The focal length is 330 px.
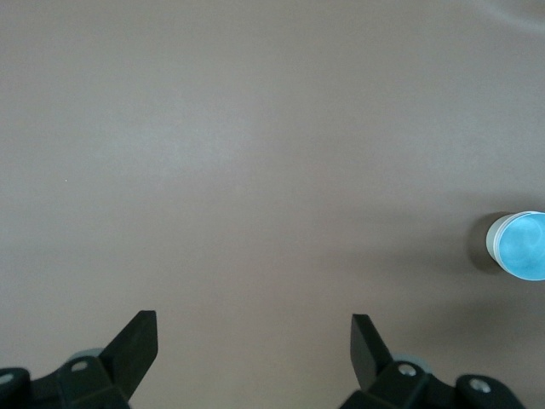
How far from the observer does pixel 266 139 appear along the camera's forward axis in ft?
2.06

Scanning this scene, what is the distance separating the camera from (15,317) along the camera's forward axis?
2.276ft

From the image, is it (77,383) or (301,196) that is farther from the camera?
(301,196)

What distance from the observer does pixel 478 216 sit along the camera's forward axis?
2.036ft

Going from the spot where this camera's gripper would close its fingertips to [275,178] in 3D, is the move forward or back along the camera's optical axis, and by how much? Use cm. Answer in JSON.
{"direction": "forward", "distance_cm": 47.1}

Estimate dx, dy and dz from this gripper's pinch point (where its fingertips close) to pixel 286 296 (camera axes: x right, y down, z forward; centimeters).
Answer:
(3.3, 11.2, 49.2)

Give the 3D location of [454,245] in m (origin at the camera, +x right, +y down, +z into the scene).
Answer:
(0.343, 0.072, 0.628)

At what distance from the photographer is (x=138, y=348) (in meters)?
0.13

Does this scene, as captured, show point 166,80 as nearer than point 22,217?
Yes

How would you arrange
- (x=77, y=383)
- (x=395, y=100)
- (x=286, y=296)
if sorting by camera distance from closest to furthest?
1. (x=77, y=383)
2. (x=395, y=100)
3. (x=286, y=296)

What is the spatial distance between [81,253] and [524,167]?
0.88m

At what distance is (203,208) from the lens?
25.53 inches

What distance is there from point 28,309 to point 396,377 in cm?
82.6

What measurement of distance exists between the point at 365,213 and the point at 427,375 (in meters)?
0.55

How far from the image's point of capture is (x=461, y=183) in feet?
2.02

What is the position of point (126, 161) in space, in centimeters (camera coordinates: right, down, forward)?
(-29.3, -9.2, 64.8)

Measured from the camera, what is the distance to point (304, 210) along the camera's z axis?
0.64 m

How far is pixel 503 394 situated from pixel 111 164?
0.69 meters

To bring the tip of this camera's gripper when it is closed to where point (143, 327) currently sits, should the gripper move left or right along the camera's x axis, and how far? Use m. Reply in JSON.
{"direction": "left", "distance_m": 0.045}

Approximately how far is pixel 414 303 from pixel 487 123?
0.36 metres

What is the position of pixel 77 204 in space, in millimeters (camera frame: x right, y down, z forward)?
(-399, -7, 662)

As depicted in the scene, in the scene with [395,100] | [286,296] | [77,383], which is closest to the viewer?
[77,383]

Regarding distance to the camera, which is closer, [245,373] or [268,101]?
[268,101]

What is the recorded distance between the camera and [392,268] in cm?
63.9

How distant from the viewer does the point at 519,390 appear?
64.1 centimetres

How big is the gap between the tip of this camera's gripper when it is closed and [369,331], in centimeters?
5.9

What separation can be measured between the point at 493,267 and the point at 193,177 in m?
0.60
